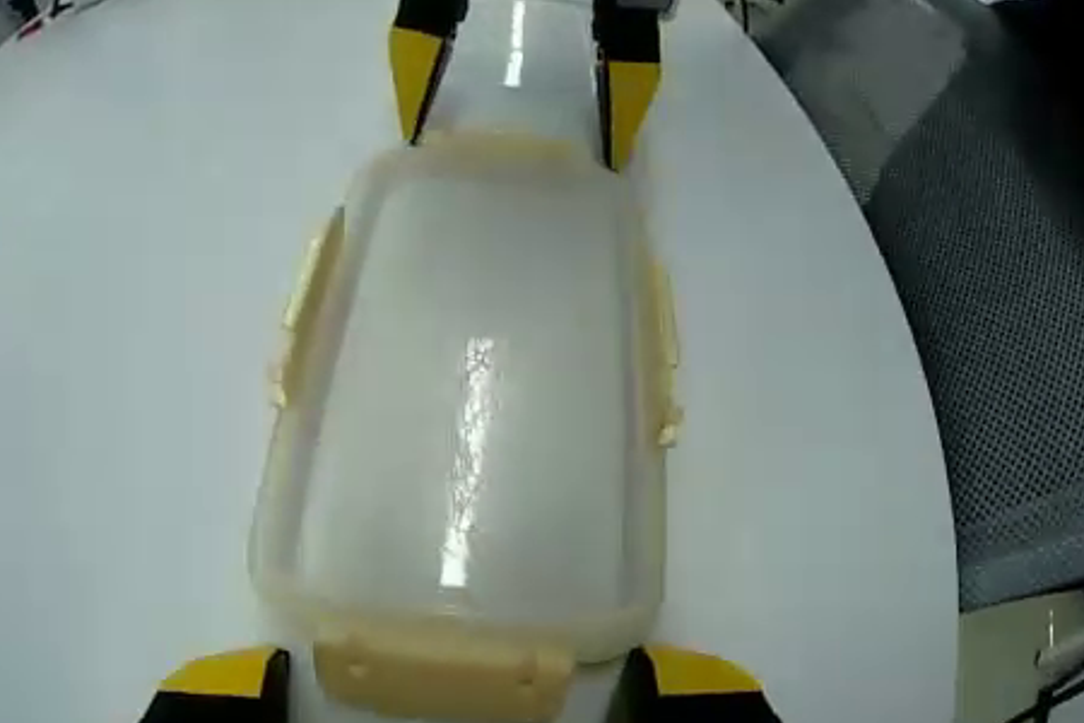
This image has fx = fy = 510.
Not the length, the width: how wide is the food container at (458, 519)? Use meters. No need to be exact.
0.11
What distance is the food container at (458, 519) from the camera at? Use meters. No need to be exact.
0.13
